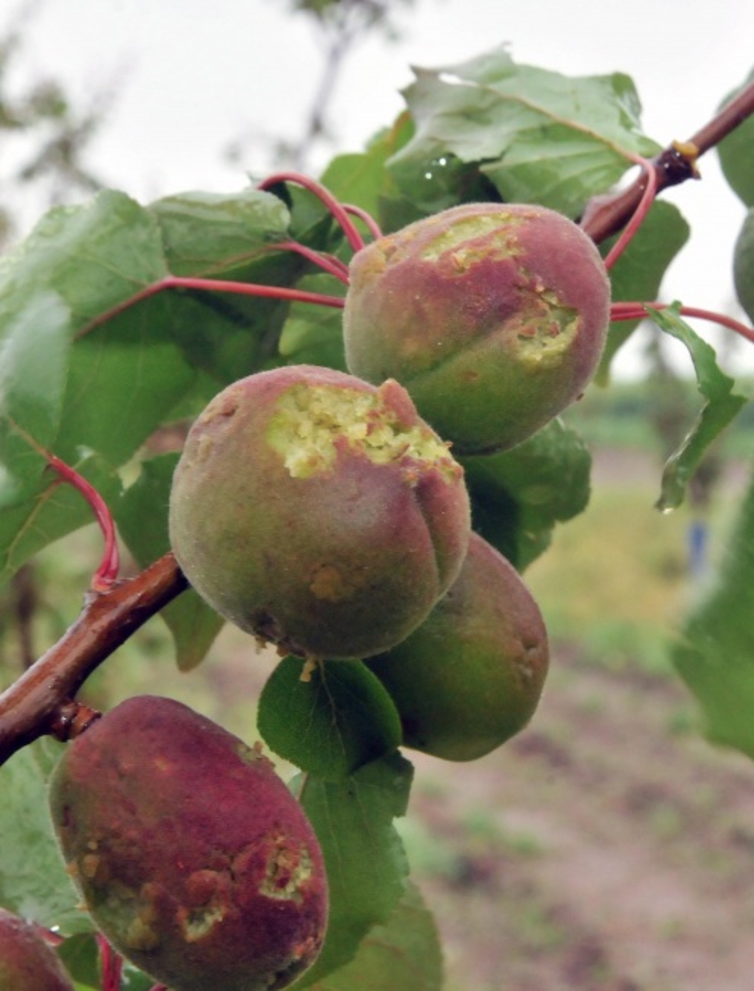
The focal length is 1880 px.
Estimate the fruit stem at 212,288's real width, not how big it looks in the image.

The real-world width of the fruit stem at 212,288 is close to 2 millimetres.

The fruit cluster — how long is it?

The longest side of the fruit cluster is approximately 109 millimetres.

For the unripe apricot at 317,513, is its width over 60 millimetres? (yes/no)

No.

